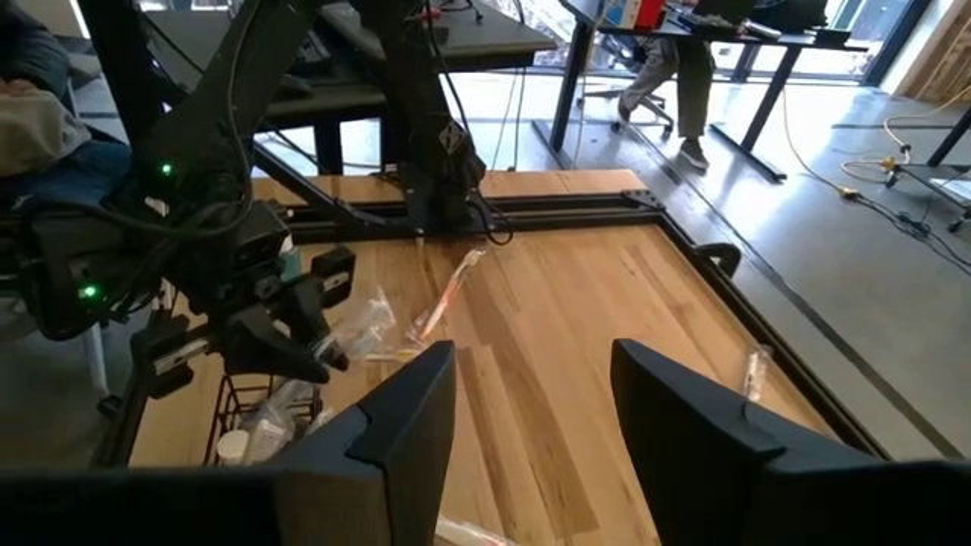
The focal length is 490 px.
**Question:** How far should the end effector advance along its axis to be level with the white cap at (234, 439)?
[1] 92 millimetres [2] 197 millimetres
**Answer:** 2

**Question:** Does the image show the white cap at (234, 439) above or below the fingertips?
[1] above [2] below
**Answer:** 2

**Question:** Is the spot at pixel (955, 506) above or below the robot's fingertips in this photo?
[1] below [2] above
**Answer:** 1

